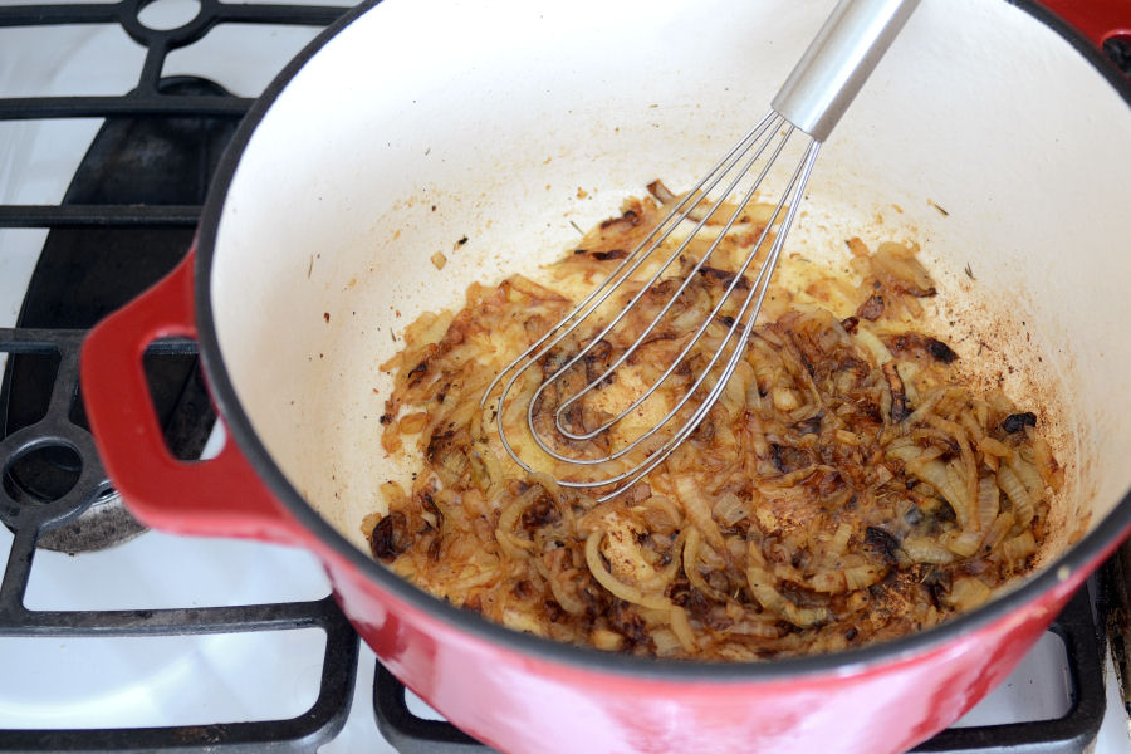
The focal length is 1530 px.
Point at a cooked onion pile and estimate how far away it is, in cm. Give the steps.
Position in the image: (743, 495)
Endpoints: (386, 450), (1059, 475)
Size in pixels = √((1059 - 386)² + (475 - 450)²) = 673 px
True size ≈ 22.0 cm
Depth = focal length · true size / size in pixels = 1530 · 22.0 / 673 = 50.0 cm
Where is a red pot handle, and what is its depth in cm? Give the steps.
Position in the image: (143, 437)
Endpoints: (113, 314), (216, 533)
Size in pixels = √((216 - 113)² + (533 - 314)²) = 242 px
True size ≈ 6.0 cm
Depth = focal length · true size / size in pixels = 1530 · 6.0 / 242 = 37.9 cm
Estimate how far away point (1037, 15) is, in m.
0.461
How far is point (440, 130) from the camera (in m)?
0.527
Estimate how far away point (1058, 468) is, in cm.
49.2
